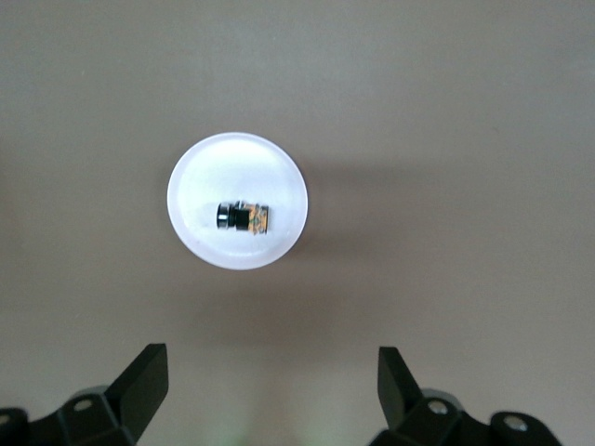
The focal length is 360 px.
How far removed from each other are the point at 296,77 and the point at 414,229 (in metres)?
0.260

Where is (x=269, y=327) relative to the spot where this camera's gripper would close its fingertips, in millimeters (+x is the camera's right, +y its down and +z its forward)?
(-36, 98, 388)

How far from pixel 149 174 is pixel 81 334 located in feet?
0.932

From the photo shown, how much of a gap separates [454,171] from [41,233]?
580 mm

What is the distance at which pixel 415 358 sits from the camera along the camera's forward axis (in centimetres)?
57.0

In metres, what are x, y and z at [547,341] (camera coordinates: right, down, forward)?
(0.391, 0.185, 0.563)

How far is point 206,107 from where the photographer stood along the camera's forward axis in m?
0.457

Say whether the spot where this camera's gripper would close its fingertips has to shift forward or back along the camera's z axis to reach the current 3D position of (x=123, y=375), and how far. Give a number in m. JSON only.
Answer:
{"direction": "back", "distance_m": 0.041}

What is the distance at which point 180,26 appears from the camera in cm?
42.9

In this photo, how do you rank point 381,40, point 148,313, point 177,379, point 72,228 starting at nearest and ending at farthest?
point 381,40 < point 72,228 < point 148,313 < point 177,379

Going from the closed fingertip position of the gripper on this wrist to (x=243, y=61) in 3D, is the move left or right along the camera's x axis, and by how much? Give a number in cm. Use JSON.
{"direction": "left", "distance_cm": 5.9}

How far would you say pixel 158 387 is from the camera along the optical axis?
0.142 m

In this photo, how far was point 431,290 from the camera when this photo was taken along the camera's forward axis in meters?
0.536

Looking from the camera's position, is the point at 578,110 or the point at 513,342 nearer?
the point at 578,110

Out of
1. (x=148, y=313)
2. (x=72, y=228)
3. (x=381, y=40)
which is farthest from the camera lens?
(x=148, y=313)

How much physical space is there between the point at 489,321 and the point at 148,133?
0.565 metres

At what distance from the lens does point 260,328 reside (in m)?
0.552

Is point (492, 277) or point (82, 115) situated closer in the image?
point (82, 115)

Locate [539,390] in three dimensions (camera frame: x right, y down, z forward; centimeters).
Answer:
(39.7, 27.5, 59.0)

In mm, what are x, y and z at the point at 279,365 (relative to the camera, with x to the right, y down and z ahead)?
(-33, 225, 572)

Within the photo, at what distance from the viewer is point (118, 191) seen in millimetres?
488

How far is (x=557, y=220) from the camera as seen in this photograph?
50.6 cm

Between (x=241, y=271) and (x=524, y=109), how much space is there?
0.440 m

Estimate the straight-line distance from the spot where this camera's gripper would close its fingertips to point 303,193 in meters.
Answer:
0.328

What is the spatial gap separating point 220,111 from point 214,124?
1.8 cm

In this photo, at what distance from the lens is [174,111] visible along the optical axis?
45.8 centimetres

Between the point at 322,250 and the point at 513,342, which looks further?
the point at 513,342
